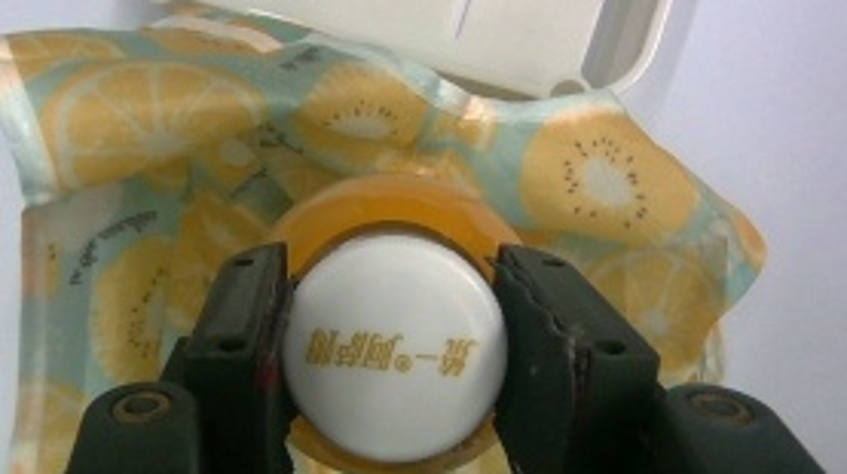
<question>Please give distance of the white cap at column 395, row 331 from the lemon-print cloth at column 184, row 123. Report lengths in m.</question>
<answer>0.089 m</answer>
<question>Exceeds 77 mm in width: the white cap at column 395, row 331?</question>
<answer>No</answer>
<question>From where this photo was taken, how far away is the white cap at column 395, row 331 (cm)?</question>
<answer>9.3 cm</answer>
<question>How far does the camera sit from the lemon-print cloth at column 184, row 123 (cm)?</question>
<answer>15.7 cm</answer>
